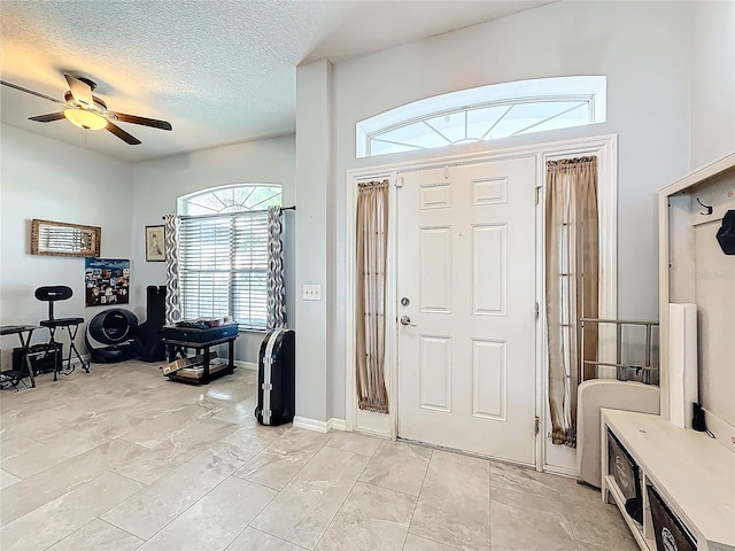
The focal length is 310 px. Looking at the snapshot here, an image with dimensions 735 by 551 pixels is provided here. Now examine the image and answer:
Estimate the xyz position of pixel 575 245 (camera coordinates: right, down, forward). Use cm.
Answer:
(134, -19, 201)

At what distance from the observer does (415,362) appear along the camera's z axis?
2.46 meters

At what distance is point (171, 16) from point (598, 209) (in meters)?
3.16

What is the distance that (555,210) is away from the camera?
80.7 inches

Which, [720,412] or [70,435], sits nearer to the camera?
[720,412]

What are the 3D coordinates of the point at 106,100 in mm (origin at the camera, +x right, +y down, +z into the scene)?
(-2773, -1859, 3326)

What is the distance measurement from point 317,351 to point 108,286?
14.4ft

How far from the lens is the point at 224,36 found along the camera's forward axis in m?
2.38

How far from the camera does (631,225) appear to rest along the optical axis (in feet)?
6.30

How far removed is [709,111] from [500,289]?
1.43 metres

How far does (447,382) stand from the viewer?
237 centimetres

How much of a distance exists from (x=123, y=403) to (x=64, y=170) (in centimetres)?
358

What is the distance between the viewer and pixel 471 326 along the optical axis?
2.29 metres

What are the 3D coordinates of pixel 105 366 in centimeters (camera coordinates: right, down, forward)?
(-377, 131, 450)

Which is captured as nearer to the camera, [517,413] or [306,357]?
[517,413]

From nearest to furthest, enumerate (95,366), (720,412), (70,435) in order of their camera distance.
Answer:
(720,412), (70,435), (95,366)

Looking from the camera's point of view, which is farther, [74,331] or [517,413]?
[74,331]

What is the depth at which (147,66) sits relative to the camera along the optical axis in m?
2.75

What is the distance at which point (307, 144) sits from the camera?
270 centimetres

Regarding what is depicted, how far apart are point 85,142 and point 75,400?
3.57m

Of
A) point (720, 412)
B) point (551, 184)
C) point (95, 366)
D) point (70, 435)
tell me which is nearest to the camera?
point (720, 412)

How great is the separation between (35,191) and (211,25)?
386cm

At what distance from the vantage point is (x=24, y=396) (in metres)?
3.34
